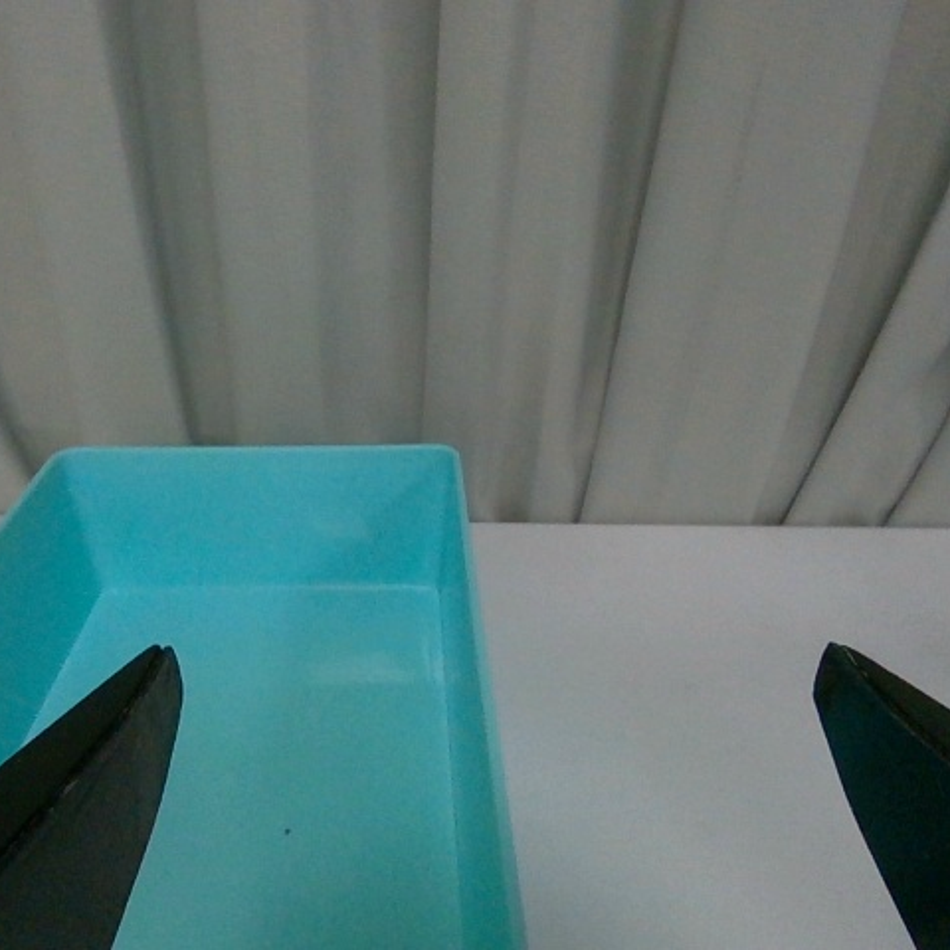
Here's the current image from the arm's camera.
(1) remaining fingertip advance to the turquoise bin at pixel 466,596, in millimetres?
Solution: 216
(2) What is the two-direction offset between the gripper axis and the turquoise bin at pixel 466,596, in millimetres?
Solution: right by 15 / down by 159
